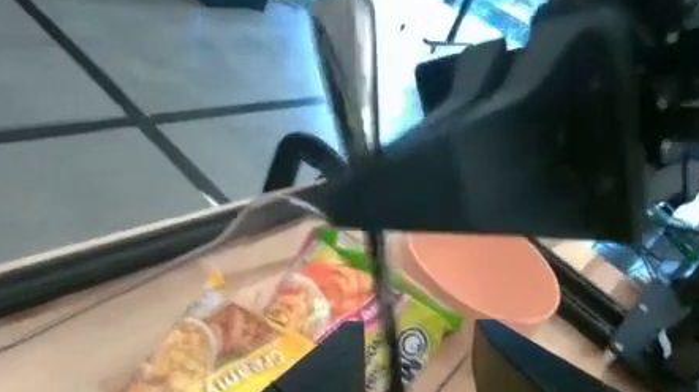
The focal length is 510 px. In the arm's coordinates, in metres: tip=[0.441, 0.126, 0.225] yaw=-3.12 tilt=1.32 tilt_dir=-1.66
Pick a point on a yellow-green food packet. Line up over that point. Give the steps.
Yellow-green food packet: pixel (234, 361)
Going straight down, the gripper lands: below the picture
Error right in the picture: about -0.035 m
Error up in the picture: about 0.108 m
Picture right, in the arm's axes = (cos(yaw), sin(yaw)) = (cos(-3.12), sin(-3.12)) = (-1.000, -0.022)
Picture up, in the arm's axes = (-sin(yaw), cos(yaw)) = (0.022, -1.000)
Move = error right * picture right + error up * picture up = -0.035 * (-1.000, -0.022) + 0.108 * (0.022, -1.000) = (0.037, -0.107) m
New position = tip + move = (0.441, 0.126) + (0.037, -0.107) = (0.478, 0.019) m
Distance to move = sqrt(0.037^2 + (-0.107)^2) = 0.113 m
Lined up to begin with (within 0.02 m)? 0.113 >= 0.02, so no
